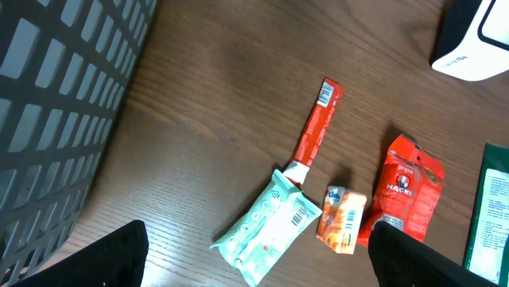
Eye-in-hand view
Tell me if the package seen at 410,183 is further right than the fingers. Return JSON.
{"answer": true}
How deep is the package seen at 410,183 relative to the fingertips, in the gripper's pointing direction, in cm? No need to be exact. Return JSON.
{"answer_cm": 21}
